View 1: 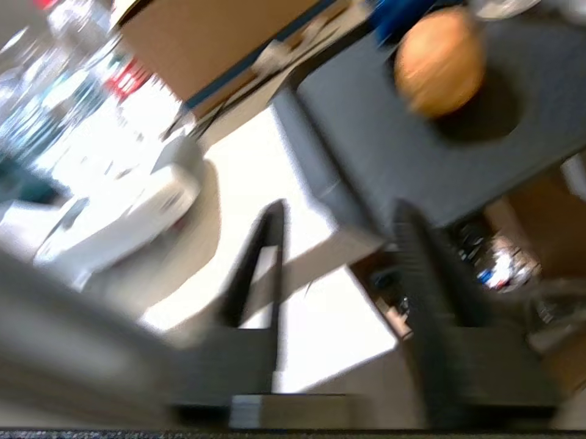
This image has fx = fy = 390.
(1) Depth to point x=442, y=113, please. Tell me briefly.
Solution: Around 29.0 cm.
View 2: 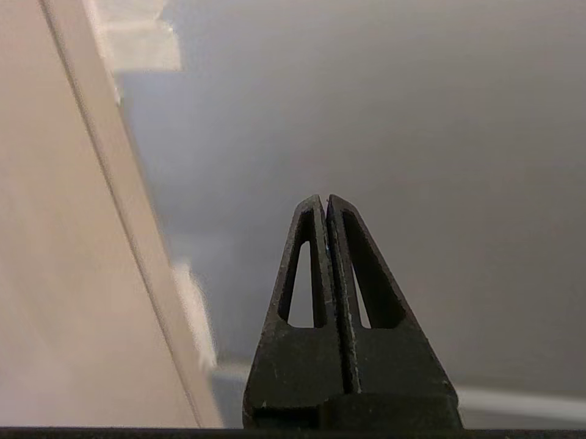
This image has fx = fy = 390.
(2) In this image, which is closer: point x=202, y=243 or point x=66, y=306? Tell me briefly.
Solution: Point x=202, y=243 is nearer the lens.
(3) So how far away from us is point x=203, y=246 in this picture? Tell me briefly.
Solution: Approximately 39.1 cm.
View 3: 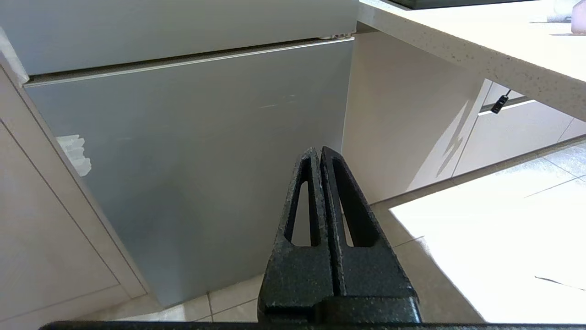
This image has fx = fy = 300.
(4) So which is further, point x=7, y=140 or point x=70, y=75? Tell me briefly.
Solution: Point x=7, y=140 is further.
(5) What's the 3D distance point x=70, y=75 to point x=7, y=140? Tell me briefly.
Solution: Around 23.9 cm.
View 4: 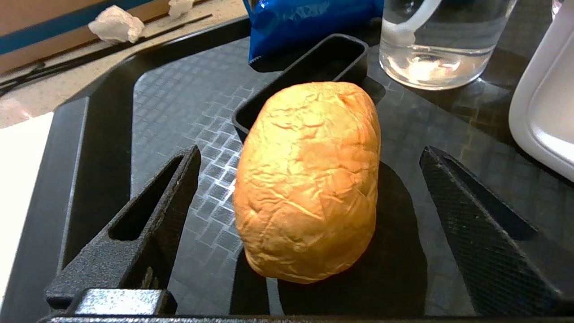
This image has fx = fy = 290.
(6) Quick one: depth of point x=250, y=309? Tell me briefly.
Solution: About 12.9 cm from the camera.
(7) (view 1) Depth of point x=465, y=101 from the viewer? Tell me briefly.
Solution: It's roughly 28.2 cm from the lens.
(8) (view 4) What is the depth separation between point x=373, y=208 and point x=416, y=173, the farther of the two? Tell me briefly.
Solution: Something like 4.5 cm.
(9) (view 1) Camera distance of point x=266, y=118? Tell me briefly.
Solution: I'd say 46.2 cm.
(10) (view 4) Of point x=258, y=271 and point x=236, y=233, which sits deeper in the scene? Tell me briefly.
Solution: I think point x=236, y=233.
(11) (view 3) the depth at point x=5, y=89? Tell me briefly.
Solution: Close to 55.1 cm.
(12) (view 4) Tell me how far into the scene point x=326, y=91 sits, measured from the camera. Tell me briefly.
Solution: Depth: 12.1 cm.
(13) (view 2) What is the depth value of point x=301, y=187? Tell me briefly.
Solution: I'd estimate 34.8 cm.
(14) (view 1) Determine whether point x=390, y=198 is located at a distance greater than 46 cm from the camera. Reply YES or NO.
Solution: NO
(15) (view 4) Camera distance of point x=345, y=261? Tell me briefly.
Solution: Its depth is about 10.8 cm.
